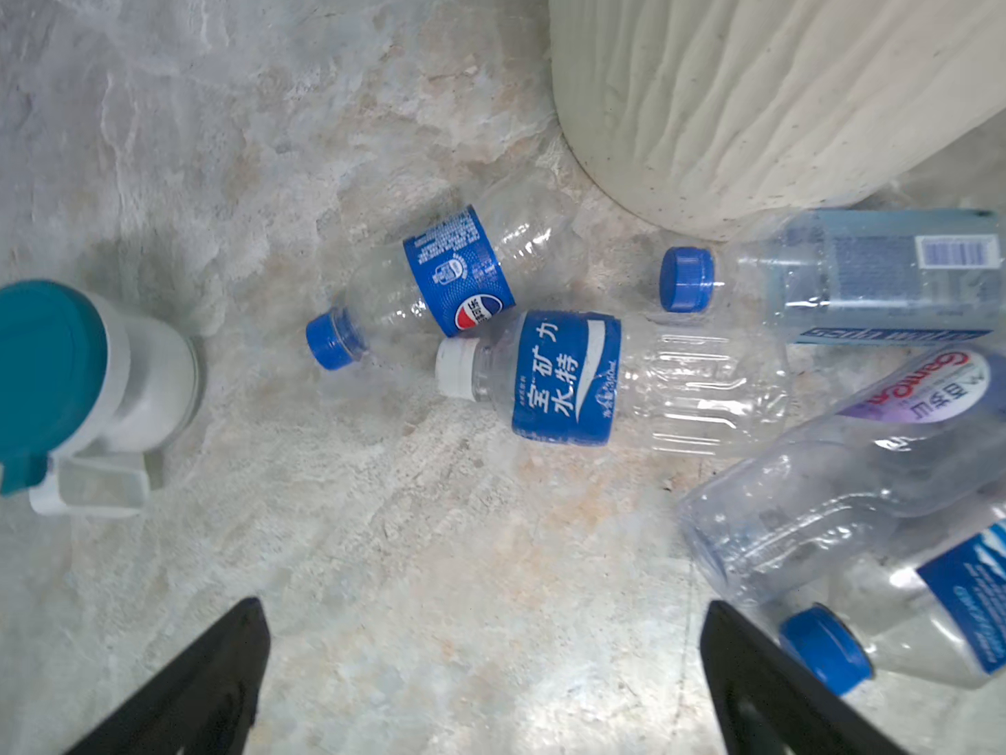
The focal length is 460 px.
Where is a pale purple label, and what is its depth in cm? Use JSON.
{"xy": [939, 389], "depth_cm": 20.3}
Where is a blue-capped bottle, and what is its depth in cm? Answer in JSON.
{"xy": [503, 254], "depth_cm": 23.3}
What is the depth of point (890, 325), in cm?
21.2
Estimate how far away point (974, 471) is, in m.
0.20
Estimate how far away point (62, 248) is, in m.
0.33
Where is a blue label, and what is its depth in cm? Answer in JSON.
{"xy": [568, 369], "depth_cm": 20.9}
